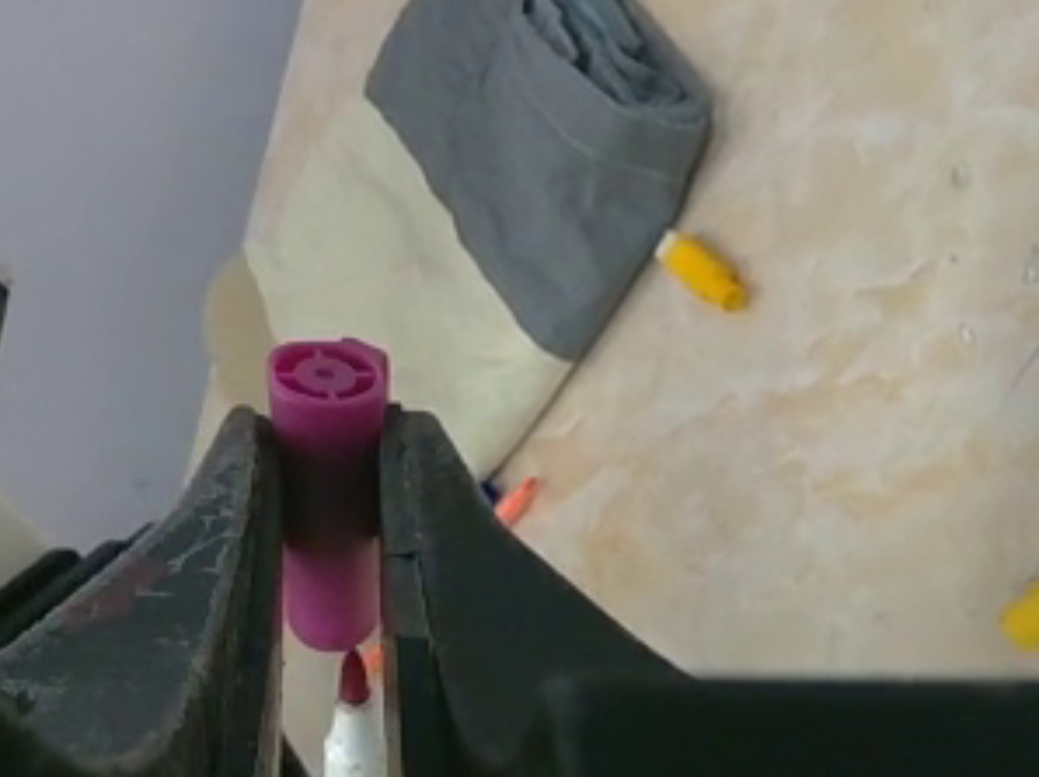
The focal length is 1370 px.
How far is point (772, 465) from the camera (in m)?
0.418
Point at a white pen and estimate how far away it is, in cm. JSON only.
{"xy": [357, 768], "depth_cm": 16.4}
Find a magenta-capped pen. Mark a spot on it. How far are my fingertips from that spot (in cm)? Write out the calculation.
Where the fingertips would meet: pixel (348, 451), depth ≈ 14.9 cm
Magenta-capped pen: pixel (325, 385), depth ≈ 13.7 cm
Forward = object depth - fingertip depth = 13.7 - 14.9 = -1.2 cm
Right of the fingertips ≈ -0.2 cm
Down from the fingertips ≈ -0.8 cm
Straight-line distance = √(forward² + right² + down²) = √((-1.2)² + (-0.2)² + (-0.8)²) = 1.5 cm
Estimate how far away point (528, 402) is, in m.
0.509
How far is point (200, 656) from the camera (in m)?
0.083
